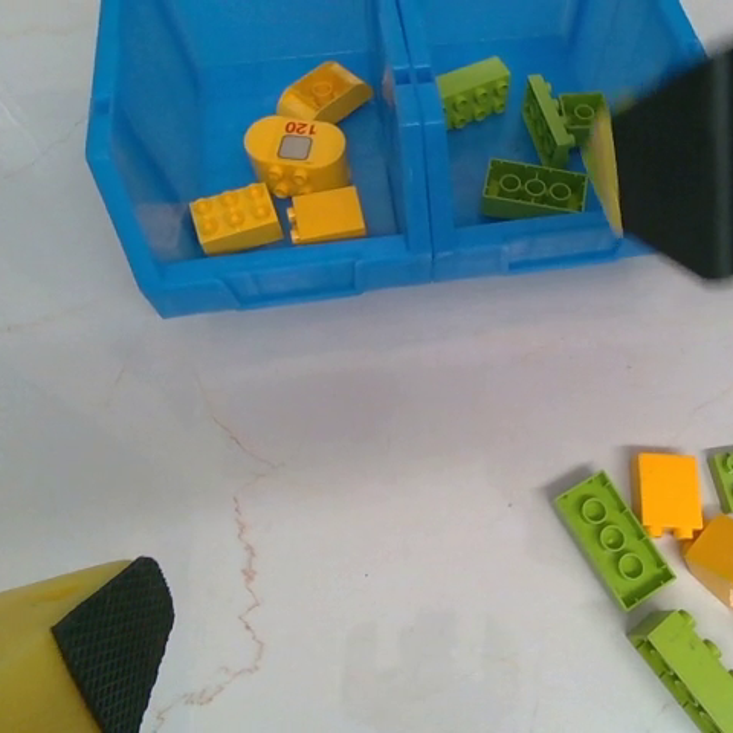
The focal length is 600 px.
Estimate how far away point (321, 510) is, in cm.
31.6
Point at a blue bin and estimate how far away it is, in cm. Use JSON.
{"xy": [188, 69], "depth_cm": 40.6}
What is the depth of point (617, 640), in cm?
29.6
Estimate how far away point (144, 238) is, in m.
0.293
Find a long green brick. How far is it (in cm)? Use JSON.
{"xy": [686, 660], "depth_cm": 26.5}
